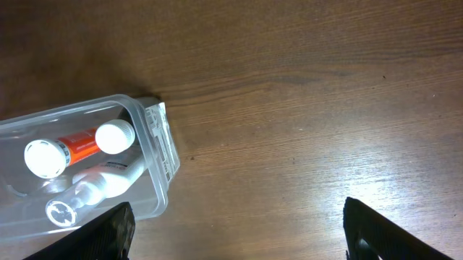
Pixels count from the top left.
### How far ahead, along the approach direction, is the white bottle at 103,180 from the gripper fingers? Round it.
Approximately 12 cm.

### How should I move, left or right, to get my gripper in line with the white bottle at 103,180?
Left, as far as I can tell.

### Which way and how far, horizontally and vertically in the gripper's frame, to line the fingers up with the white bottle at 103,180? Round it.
Move 13 cm left and 7 cm down.

